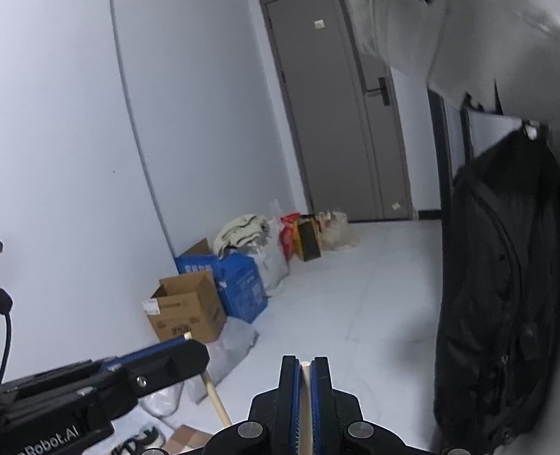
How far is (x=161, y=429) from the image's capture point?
0.762 metres

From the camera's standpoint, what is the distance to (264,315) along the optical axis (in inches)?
57.67

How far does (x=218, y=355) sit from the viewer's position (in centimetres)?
108.3

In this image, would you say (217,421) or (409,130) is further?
(409,130)

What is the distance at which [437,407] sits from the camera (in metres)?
0.375

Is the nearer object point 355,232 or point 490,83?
point 490,83

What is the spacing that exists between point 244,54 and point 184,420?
2232mm

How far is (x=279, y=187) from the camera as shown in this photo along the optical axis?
2399 millimetres

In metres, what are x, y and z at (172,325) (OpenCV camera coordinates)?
(-0.419, 0.361, 1.128)

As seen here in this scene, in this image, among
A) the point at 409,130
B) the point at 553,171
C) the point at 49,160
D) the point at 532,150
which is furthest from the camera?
the point at 409,130

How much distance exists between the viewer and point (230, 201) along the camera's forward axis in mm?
1838

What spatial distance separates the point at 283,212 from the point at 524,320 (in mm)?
2188

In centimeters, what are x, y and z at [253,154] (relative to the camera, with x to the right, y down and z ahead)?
(-17.9, -49.8, 211.2)

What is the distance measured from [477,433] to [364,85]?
2.264 meters

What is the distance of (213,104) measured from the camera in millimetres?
1741

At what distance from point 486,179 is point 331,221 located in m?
1.732

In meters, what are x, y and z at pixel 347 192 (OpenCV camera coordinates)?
(0.526, -0.285, 2.474)

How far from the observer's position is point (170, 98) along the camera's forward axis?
4.684 ft

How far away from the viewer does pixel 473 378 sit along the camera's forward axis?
0.296 m

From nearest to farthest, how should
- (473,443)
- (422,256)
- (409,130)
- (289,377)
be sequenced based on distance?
1. (289,377)
2. (473,443)
3. (422,256)
4. (409,130)

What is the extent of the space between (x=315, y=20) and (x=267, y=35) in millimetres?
392

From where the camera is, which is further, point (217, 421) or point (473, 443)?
point (217, 421)

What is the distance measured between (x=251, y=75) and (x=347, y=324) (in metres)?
1.830
